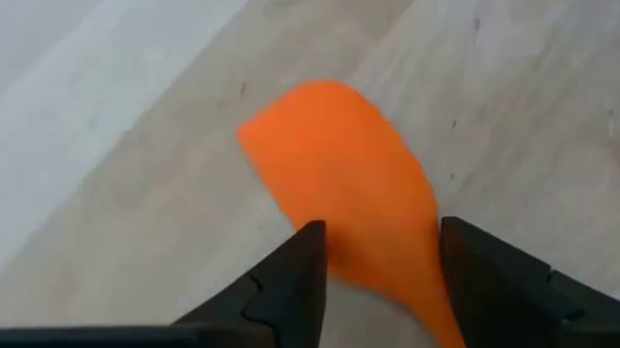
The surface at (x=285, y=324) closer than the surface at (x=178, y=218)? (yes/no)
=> Yes.
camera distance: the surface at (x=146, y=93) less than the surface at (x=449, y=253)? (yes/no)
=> No.
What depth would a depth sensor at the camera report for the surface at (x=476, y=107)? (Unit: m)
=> 0.109 m.
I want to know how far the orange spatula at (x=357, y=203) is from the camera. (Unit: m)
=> 0.108 m.
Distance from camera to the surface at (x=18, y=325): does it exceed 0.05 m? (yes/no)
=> Yes.
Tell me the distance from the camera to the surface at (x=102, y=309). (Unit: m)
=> 0.112 m.
